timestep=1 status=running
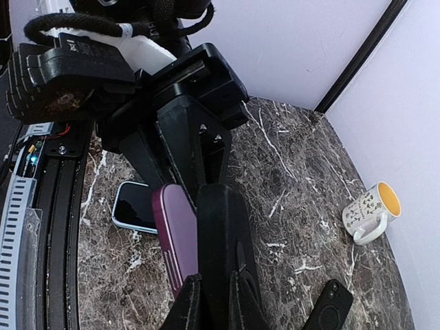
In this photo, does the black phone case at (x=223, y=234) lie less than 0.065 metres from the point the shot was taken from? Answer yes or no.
No

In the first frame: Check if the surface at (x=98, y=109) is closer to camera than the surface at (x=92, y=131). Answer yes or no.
Yes

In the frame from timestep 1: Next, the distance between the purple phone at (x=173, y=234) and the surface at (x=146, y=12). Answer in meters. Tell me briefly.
Close to 0.172 metres.

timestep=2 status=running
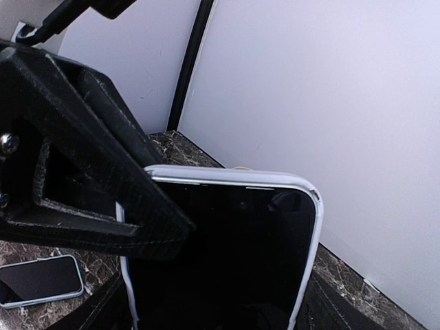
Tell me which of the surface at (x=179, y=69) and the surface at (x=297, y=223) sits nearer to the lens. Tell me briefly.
The surface at (x=297, y=223), I think.

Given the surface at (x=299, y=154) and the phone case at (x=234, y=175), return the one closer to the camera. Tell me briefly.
The phone case at (x=234, y=175), it seems.

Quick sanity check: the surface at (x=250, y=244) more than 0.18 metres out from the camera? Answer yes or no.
No

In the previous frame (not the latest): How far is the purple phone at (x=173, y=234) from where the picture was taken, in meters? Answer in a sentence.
That's 0.103 metres.

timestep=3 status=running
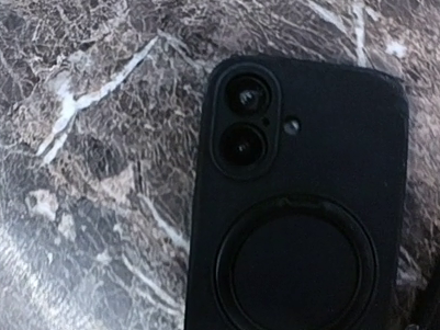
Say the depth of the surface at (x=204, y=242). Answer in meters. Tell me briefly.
Estimated at 0.128 metres.

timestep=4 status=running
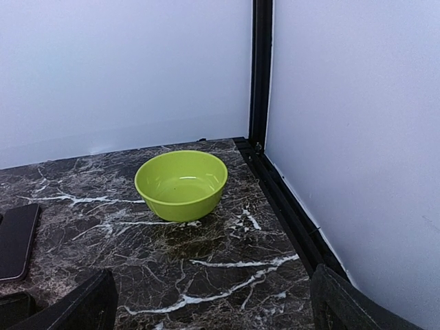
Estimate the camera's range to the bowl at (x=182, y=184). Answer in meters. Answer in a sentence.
I'd estimate 0.321 metres.

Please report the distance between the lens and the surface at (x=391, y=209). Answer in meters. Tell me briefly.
Roughly 0.184 metres.

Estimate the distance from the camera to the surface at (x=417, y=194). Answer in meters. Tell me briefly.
Maybe 0.153 metres.

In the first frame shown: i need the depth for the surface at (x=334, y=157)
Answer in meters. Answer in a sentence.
The depth is 0.620 metres.

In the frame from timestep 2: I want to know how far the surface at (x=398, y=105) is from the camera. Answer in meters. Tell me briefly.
Depth: 0.395 metres.

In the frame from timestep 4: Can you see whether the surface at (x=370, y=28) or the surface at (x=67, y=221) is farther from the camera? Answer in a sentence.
The surface at (x=67, y=221) is further.

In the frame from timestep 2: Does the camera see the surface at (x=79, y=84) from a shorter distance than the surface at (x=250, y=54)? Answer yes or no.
Yes

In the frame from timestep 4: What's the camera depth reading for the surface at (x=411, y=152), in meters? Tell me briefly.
Looks like 0.157 metres.

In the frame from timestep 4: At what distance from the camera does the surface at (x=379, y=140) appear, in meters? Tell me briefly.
Close to 0.197 metres.

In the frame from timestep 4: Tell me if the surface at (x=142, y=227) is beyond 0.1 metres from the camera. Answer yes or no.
Yes

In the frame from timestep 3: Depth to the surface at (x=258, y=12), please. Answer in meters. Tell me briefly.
About 0.145 metres.

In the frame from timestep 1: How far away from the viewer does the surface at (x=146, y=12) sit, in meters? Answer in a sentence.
I'd say 0.161 metres.

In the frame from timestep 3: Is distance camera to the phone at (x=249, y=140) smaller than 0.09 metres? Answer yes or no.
No

